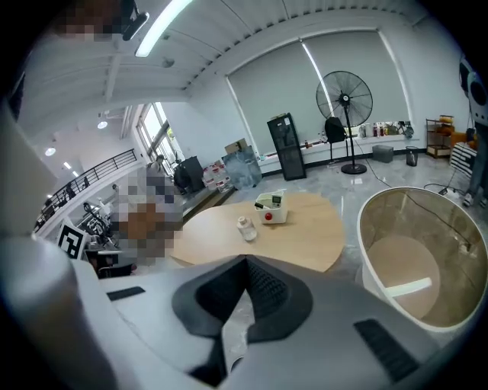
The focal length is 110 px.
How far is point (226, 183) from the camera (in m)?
2.578
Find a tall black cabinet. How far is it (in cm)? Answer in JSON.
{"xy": [286, 147], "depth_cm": 172.9}
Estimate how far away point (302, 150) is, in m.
2.107
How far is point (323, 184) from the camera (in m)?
1.458
